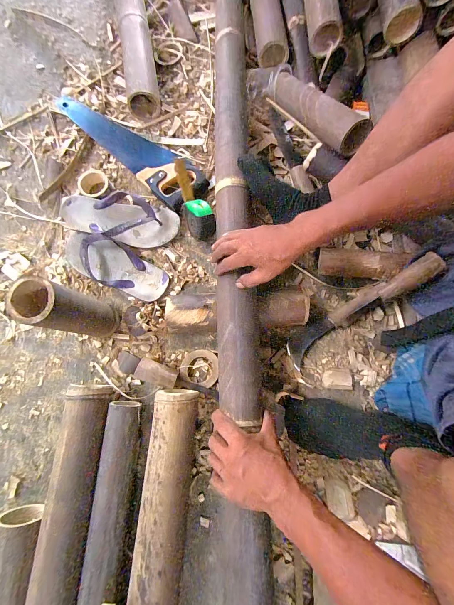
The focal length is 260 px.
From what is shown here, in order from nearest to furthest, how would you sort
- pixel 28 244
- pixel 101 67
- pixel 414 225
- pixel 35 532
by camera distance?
pixel 414 225, pixel 35 532, pixel 28 244, pixel 101 67

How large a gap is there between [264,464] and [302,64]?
826mm

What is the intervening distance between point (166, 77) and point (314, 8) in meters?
0.39

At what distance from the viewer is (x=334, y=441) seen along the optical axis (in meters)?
0.50

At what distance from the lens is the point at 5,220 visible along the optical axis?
0.61 meters

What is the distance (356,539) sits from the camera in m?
0.29

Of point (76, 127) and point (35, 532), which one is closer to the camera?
point (35, 532)

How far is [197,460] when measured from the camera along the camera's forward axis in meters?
0.50

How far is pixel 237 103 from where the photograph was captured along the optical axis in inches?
22.20

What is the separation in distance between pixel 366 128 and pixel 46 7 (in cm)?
95.5

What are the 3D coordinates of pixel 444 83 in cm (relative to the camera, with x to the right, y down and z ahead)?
(50.3, -50.8, 61.0)

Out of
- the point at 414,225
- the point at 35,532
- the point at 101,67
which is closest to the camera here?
the point at 414,225

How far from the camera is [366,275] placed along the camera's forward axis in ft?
1.73

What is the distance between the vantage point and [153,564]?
39.7 centimetres

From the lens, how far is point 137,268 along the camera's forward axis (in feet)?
1.89

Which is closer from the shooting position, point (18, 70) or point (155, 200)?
point (155, 200)

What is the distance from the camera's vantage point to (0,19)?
73.0cm

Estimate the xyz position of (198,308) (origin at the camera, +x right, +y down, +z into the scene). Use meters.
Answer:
(-0.056, 0.012, 0.511)

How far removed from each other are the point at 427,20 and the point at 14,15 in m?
1.03

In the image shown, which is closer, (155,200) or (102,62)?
(155,200)

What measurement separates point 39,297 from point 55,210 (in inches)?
12.87

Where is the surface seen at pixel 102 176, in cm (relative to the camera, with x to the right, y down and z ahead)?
(-29.2, -29.5, 61.9)

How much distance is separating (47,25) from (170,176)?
0.59m
